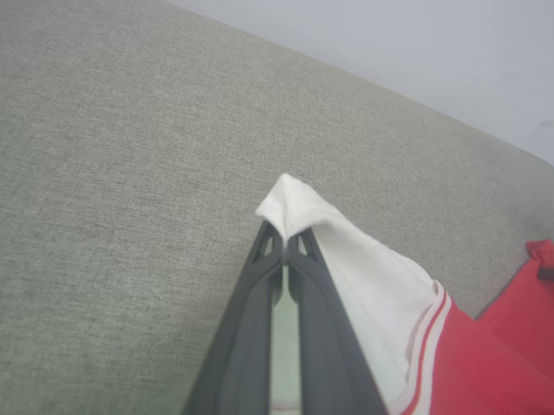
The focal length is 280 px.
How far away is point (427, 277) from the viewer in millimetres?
219

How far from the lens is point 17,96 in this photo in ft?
0.63

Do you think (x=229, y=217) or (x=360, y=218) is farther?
(x=360, y=218)

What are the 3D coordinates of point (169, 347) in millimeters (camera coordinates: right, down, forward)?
(-53, 70, 147)

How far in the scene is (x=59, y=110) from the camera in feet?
0.64

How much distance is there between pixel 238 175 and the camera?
213 mm

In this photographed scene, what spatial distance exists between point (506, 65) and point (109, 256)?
755 millimetres

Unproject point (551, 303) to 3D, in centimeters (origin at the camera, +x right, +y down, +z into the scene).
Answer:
(27.3, 9.7, 25.9)

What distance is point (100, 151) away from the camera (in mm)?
188

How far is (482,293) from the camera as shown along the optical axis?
23.5 centimetres

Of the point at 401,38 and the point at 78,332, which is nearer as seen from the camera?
the point at 78,332

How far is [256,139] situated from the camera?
0.24 m

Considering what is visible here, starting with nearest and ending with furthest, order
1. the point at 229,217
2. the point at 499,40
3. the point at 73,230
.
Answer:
the point at 73,230
the point at 229,217
the point at 499,40

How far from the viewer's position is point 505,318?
0.745 feet

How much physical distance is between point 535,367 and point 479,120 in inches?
24.63

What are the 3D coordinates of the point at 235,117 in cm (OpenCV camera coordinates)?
(-3.6, -7.9, 24.7)

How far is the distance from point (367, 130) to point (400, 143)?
45mm

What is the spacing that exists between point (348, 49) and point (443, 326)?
1.691ft

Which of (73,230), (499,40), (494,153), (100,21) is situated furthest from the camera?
(499,40)

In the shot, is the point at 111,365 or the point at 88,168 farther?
the point at 88,168

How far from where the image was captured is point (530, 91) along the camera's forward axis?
1.899 ft

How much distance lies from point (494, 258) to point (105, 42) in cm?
41.5

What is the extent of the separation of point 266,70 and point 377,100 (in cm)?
15.3
